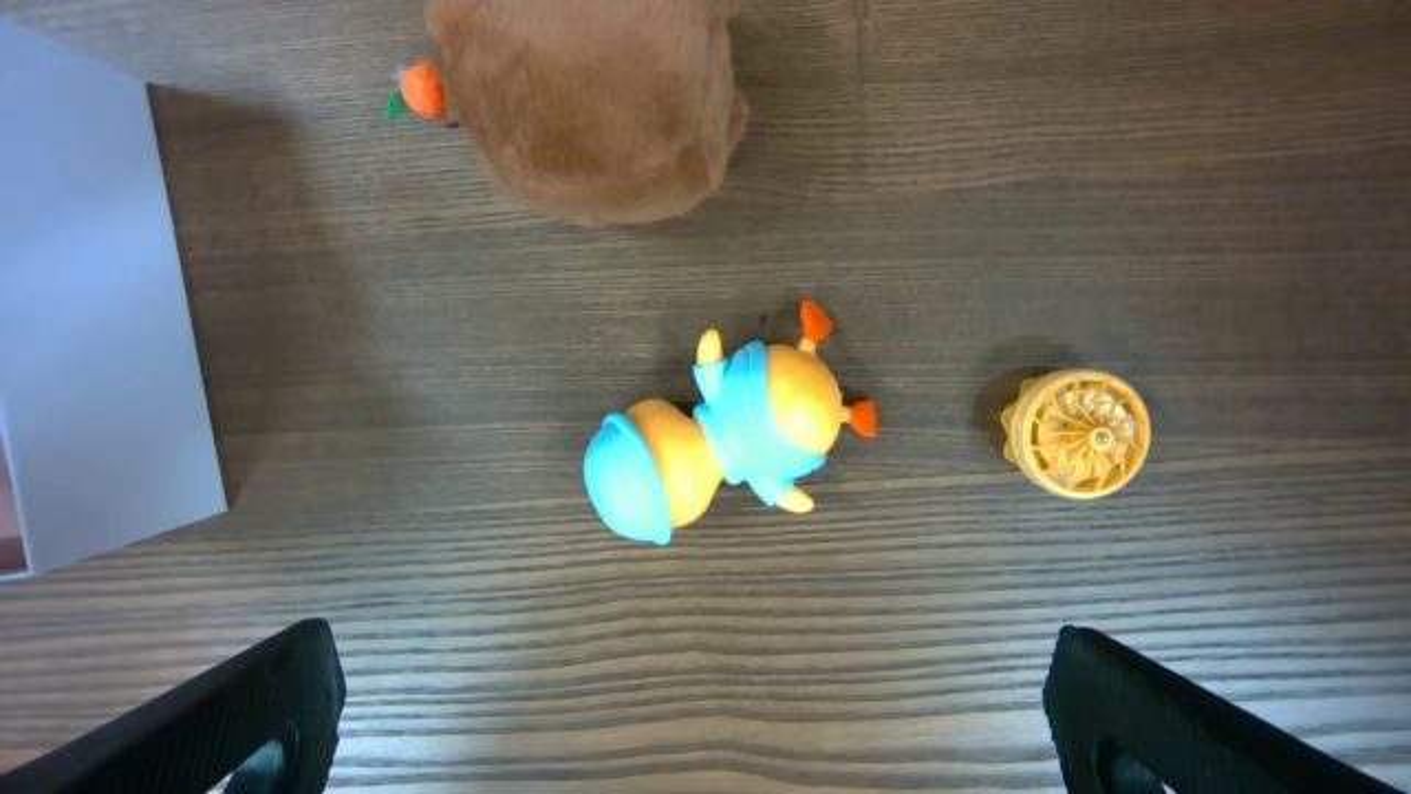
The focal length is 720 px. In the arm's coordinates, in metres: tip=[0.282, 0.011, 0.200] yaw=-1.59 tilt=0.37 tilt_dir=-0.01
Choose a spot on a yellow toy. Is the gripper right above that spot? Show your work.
Yellow toy: at (1074, 420)
Going straight down, the gripper lands at: (703, 460)
Error right in the picture ≈ 0.145 m
Error up in the picture ≈ 0.015 m
Picture right, in the arm's axes = (cos(yaw), sin(yaw)) = (cos(-1.59), sin(-1.59)) = (-0.019, -1.000)
Picture up, in the arm's axes = (-sin(yaw), cos(yaw)) = (1.000, -0.019)
Move = error right × picture right + error up × picture up = 0.145 × (-0.019, -1.000) + 0.015 × (1.000, -0.019) = (0.012, -0.145) m
Goal = tip + move = (0.282, 0.011) + (0.012, -0.145) = (0.294, -0.134) m
Distance to move = √(0.012² + (-0.145)²) = 0.145 m
Lined up (within 0.02 m)? 0.145 ≥ 0.02, so no
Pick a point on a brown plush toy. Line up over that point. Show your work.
Brown plush toy: at (600, 109)
Going straight down, the gripper lands at: (703, 460)
Error right in the picture ≈ -0.030 m
Error up in the picture ≈ 0.113 m
Picture right, in the arm's axes = (cos(yaw), sin(yaw)) = (cos(-1.59), sin(-1.59)) = (-0.019, -1.000)
Picture up, in the arm's axes = (-sin(yaw), cos(yaw)) = (1.000, -0.019)
Move = error right × picture right + error up × picture up = -0.030 × (-0.019, -1.000) + 0.113 × (1.000, -0.019) = (0.114, 0.028) m
Goal = tip + move = (0.282, 0.011) + (0.114, 0.028) = (0.396, 0.039) m
Distance to move = √(0.114² + 0.028²) = 0.117 m
Already lined up (within 0.02 m)? 0.117 ≥ 0.02, so no
